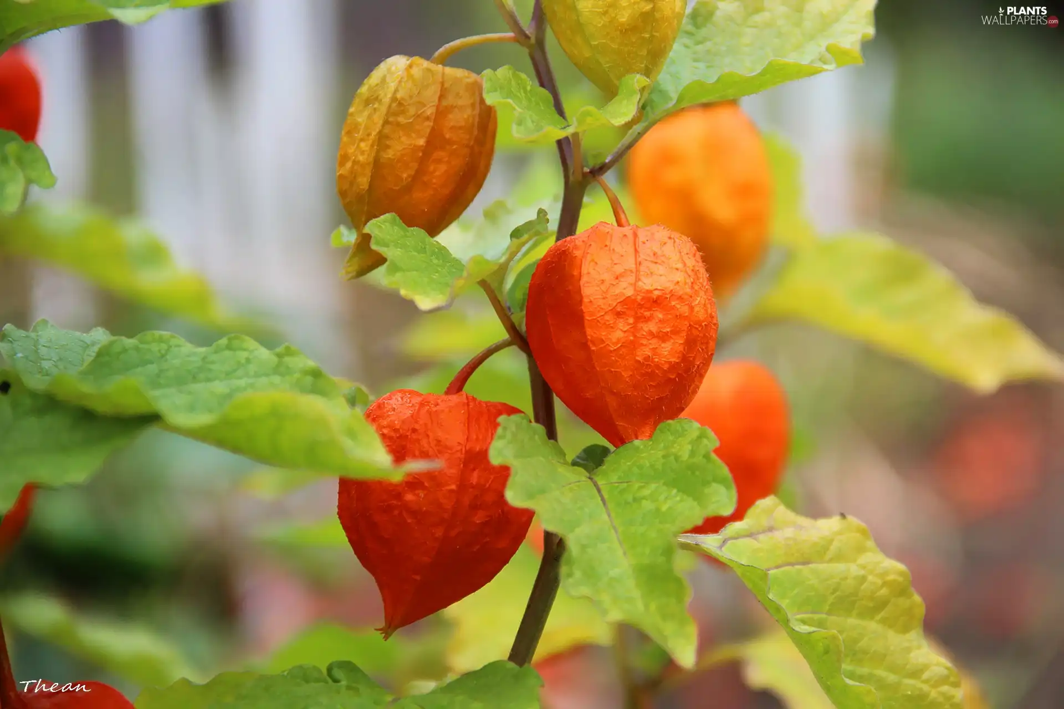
Q: Depth estimate for the dried husk located at (413, 150), please.
A. 33.4 cm
B. 16.5 cm
C. 23.5 cm
D. 47.7 cm
A: A
Q: Give the depth of the hanging fruit pod located at (622, 327) relative to the camera.
A. 12.7 cm
B. 31.5 cm
C. 49.7 cm
D. 20.0 cm
A: B
Q: Can you estimate how far the dried husk located at (413, 150) is from the green leaf located at (624, 518)?
A. 4.8 cm
B. 9.7 cm
C. 2.4 cm
A: B
Q: What is the true 3D distance from the orange physalis husk located at (433, 506) to the hanging fruit pod located at (622, 327)?
A. 5.6 cm
B. 9.6 cm
C. 3.3 cm
A: A
